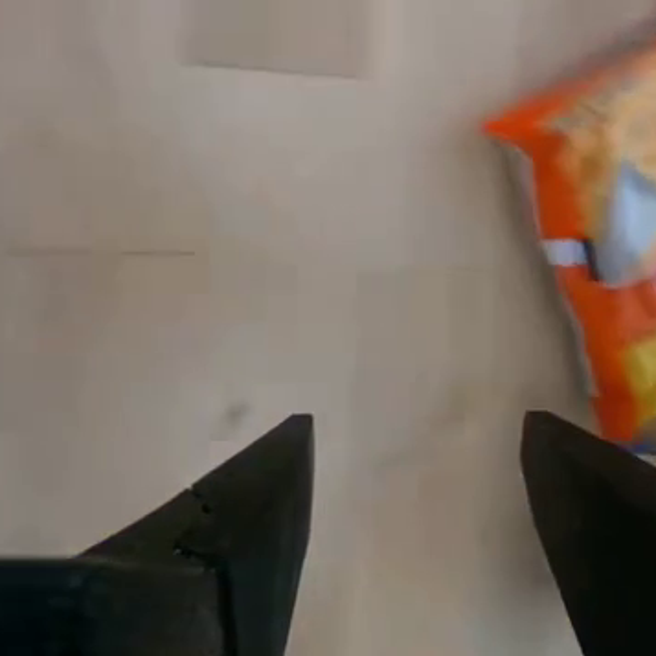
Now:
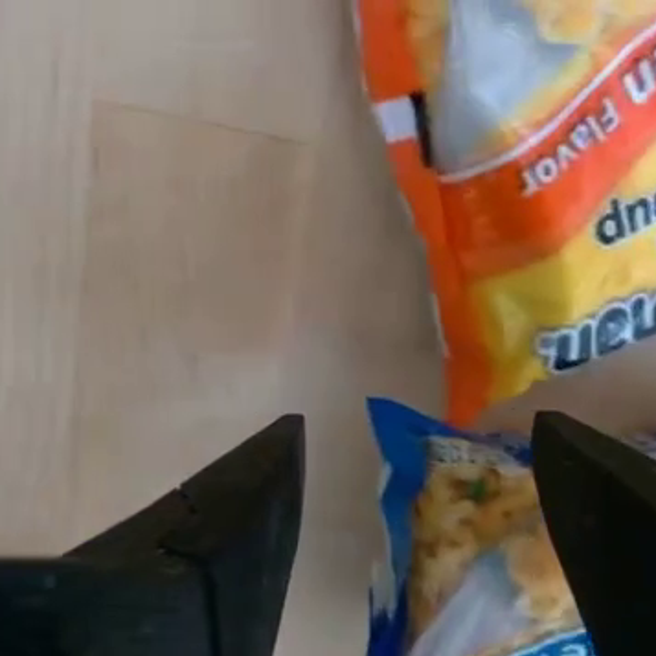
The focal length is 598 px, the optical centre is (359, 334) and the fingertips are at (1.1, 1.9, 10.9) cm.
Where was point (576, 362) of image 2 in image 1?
out of view
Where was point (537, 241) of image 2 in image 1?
out of view
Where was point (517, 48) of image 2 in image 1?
[651, 205]
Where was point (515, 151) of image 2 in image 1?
out of view
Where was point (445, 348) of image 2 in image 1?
[595, 390]
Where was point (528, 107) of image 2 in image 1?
out of view
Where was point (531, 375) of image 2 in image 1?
out of view
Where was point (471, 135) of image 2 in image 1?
[628, 259]
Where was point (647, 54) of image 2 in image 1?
out of view
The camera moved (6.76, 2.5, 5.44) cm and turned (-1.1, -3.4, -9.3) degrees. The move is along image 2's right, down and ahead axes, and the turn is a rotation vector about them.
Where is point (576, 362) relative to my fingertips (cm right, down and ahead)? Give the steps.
Match in image 1: out of view, so can't triangulate
Estimated depth ≈ 12.7 cm
Right of the camera = (x − centre x) × depth / focal length = (576 − 359) × 12.7 / 598 = 4.6 cm
Down from the camera = (y − centre y) × depth / focal length = (362 − 334) × 12.7 / 598 = 0.6 cm
Offset = (right, down, depth) − fingertips = (4.6, 0.6, 12.7) − (1.1, 1.9, 10.9) = (3.5, -1.3, 1.8) cm
Would closing now pinch that exact spot? no
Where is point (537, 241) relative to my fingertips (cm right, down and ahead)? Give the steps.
Match in image 1: out of view, so can't triangulate
Estimated depth ≈ 11.4 cm
Right of the camera = (x − centre x) × depth / focal length = (537 − 359) × 11.4 / 598 = 3.4 cm
Down from the camera = (y − centre y) × depth / focal length = (241 − 334) × 11.4 / 598 = -1.8 cm
Offset = (right, down, depth) − fingertips = (3.4, -1.8, 11.4) − (1.1, 1.9, 10.9) = (2.3, -3.7, 0.5) cm
Would closing now pinch that exact spot? no
